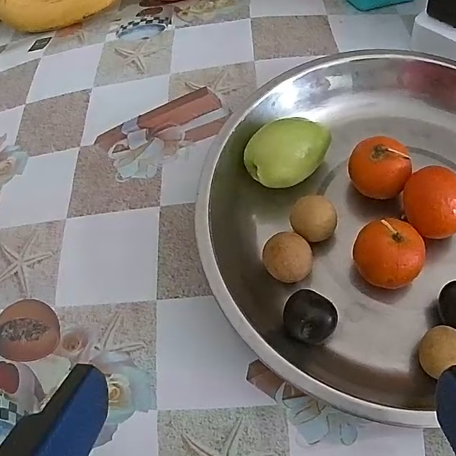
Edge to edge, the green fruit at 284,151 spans 4.0 cm.
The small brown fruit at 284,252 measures 2.6 cm across.
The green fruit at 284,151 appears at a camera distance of 24.2 cm.
